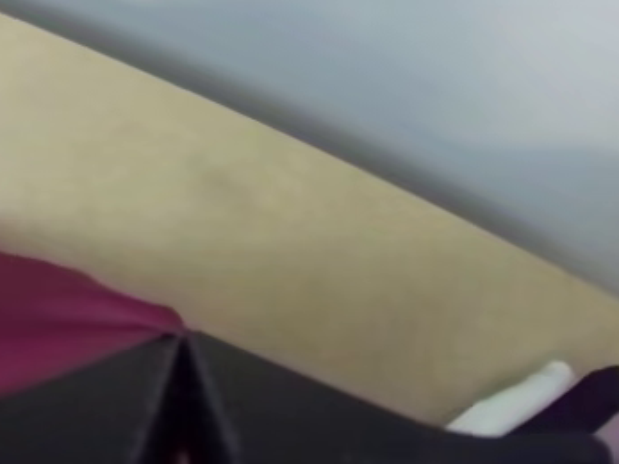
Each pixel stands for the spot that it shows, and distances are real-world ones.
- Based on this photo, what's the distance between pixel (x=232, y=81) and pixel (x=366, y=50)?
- 3.8 inches.
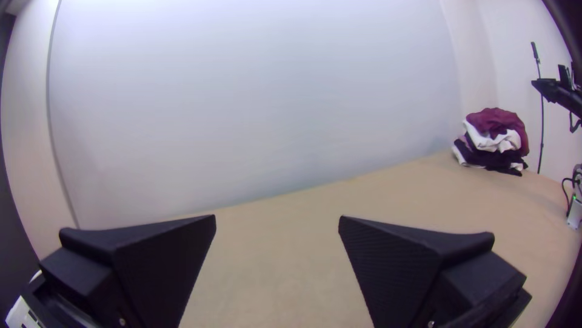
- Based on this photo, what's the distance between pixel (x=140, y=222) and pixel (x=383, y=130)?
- 34.3 inches.
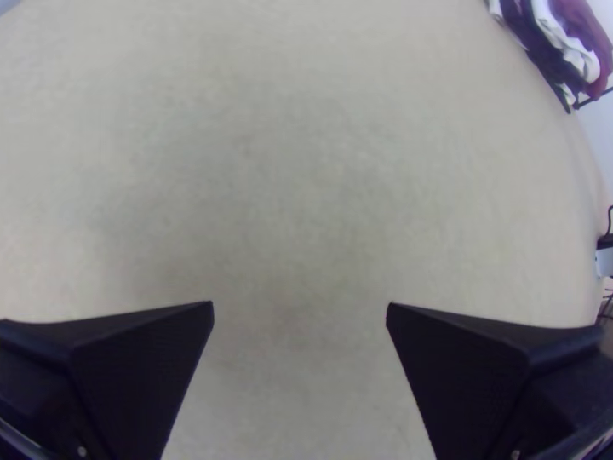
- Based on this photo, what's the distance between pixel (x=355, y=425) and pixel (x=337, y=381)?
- 1.5 inches.
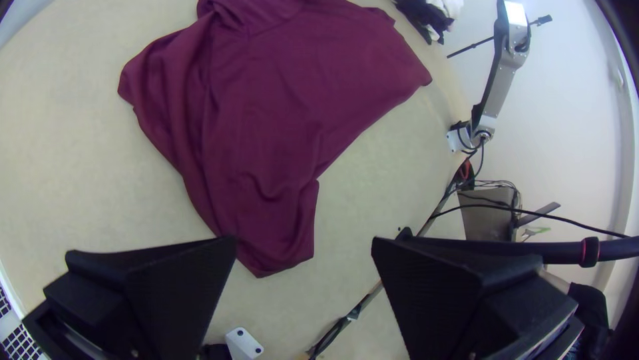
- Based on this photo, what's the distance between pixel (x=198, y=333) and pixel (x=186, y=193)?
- 7.5 inches.
